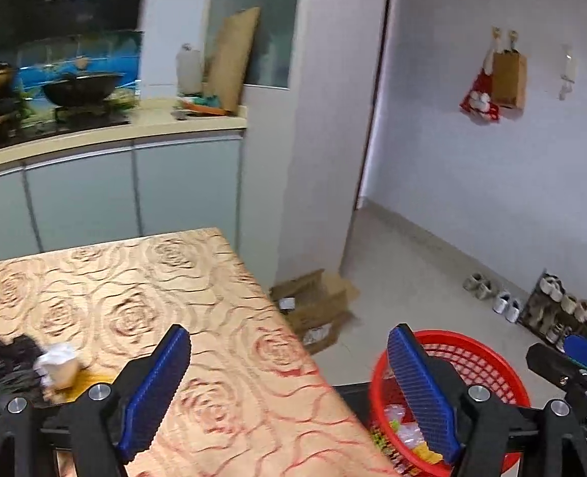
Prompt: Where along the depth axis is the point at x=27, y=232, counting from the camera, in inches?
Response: Somewhere near 28.2 inches.

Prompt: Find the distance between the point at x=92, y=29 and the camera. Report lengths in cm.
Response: 87.1 centimetres, roughly.

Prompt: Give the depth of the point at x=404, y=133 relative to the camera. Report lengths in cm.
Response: I'd say 207.3 centimetres.

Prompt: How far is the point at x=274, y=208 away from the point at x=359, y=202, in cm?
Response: Roughly 164.1 centimetres in a straight line.

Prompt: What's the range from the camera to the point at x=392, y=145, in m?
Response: The camera is 2.188 metres from the point at x=392, y=145.

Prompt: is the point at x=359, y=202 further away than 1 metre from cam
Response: Yes.

